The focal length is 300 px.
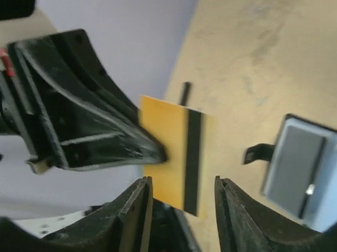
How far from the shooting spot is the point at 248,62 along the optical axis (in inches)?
17.04

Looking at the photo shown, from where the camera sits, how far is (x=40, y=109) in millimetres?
219

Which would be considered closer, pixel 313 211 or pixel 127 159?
pixel 127 159

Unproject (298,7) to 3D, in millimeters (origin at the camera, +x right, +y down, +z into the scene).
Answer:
(162, -148, 353)

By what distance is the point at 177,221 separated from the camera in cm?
53.4

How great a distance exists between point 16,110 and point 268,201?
0.28 metres

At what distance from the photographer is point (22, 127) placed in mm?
224

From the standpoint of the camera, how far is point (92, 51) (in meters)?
0.23

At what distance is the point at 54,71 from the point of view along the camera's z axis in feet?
0.68

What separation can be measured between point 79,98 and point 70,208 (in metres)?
0.74

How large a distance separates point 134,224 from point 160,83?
2.136 ft

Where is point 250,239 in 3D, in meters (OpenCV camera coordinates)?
(0.020, 0.028, 0.073)

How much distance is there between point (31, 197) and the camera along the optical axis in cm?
81.3

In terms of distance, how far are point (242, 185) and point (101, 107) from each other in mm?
261

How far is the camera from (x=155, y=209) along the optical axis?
0.61m

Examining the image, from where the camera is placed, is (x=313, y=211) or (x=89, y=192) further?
(x=89, y=192)

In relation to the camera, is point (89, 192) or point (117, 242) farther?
point (89, 192)

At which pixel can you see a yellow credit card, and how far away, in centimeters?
(169, 152), 19.9 centimeters
